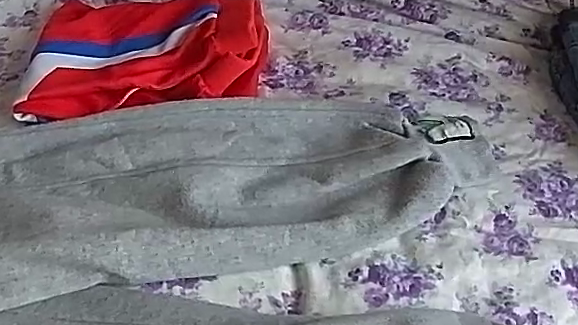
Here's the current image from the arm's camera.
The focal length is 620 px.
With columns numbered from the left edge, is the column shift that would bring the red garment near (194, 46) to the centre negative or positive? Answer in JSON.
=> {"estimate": "positive"}
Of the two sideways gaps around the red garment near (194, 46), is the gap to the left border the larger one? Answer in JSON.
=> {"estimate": "no"}
